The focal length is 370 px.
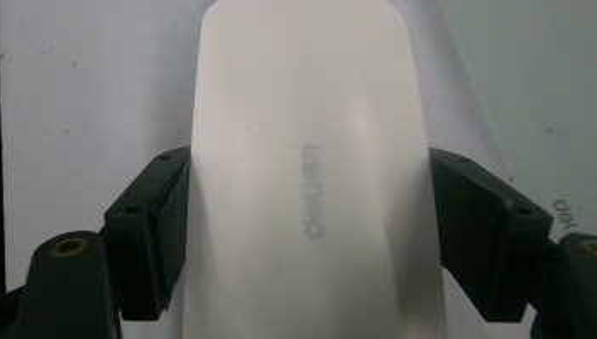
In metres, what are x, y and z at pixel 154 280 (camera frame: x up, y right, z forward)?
(-0.021, -0.027, 0.069)

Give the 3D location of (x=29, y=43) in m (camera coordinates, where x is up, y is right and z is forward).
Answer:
(0.051, -0.108, 0.139)

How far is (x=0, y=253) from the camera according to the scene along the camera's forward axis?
121 millimetres

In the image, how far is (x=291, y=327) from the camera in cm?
8.3

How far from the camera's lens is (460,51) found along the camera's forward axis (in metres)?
0.16

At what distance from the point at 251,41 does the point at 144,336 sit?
100 millimetres

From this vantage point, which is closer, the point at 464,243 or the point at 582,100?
the point at 464,243

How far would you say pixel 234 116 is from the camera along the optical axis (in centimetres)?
9.1

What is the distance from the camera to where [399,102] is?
0.313ft

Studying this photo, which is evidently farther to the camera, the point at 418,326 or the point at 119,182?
the point at 119,182

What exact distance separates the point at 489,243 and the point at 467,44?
11.6 centimetres

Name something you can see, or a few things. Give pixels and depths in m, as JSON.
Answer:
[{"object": "eraser", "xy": [305, 180], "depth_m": 0.088}]

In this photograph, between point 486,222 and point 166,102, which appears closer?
point 486,222

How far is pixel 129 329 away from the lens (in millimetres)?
120

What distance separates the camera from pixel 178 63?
0.15 metres

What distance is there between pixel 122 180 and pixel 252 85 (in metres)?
0.07

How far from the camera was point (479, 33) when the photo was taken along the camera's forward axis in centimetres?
16.2

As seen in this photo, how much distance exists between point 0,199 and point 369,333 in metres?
0.13
